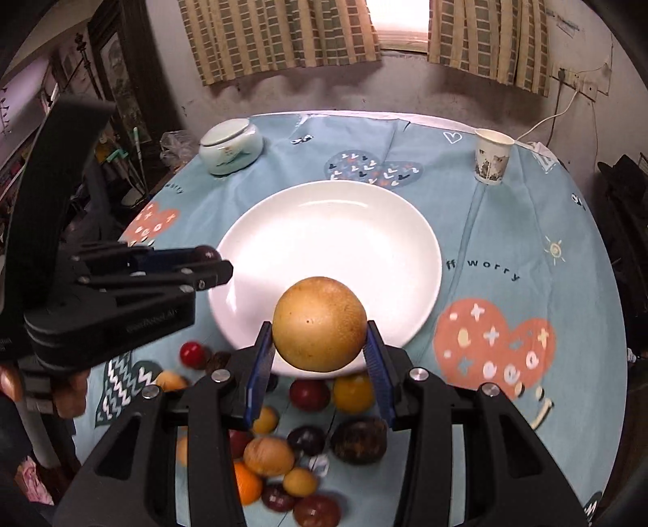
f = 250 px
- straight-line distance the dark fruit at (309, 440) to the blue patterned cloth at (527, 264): 31 cm
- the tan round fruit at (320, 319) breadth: 4 cm
